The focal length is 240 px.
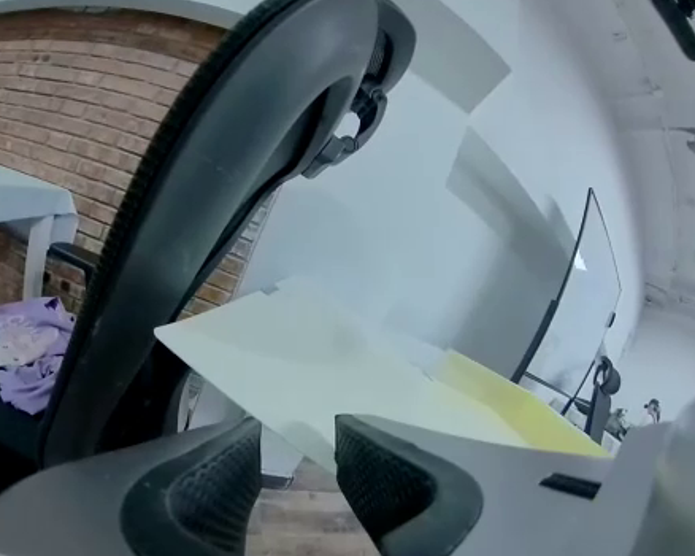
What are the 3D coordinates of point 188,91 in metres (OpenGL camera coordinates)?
(-0.049, 0.064, -0.058)

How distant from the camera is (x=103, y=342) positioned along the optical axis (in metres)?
0.082

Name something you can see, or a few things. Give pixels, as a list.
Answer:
- folder [313, 350]

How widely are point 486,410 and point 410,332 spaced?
0.643m

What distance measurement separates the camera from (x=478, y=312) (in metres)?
1.119

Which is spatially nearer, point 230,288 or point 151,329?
point 151,329

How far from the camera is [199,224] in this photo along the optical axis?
0.294 feet

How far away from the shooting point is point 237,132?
0.250 ft

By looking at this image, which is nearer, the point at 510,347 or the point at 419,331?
the point at 419,331

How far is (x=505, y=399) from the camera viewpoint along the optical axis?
1.223 ft

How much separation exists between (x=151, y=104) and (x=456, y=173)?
1.068m

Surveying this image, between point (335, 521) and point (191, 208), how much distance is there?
111.5 centimetres

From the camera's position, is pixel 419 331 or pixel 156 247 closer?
pixel 156 247

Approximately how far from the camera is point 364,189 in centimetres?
60.5

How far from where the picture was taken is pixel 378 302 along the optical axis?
0.690m

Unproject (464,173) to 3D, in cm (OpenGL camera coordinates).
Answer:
(47.5, 41.6, -92.1)

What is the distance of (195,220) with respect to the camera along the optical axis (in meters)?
0.087

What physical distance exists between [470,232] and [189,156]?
1100 mm
